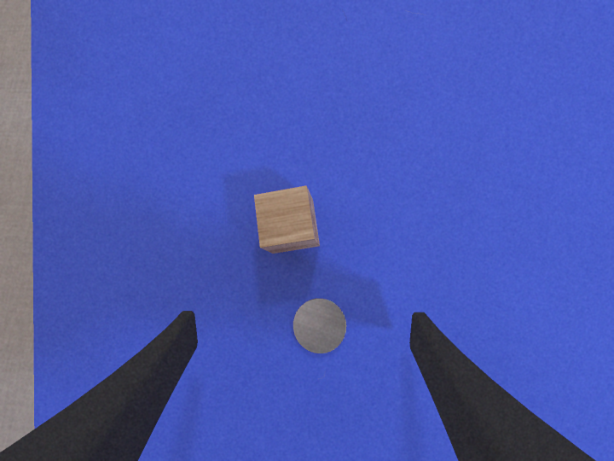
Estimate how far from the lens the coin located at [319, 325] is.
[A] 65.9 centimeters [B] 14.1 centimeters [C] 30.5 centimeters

B

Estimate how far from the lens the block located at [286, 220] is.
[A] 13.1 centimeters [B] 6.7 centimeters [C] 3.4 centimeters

A

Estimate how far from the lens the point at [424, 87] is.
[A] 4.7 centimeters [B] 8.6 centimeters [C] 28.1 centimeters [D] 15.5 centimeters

D

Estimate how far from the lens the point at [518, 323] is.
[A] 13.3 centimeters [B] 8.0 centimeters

A

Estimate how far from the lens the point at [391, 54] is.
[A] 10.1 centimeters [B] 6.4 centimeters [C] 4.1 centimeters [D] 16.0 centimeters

D

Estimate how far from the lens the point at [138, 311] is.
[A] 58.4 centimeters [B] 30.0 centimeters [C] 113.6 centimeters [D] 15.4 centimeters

D

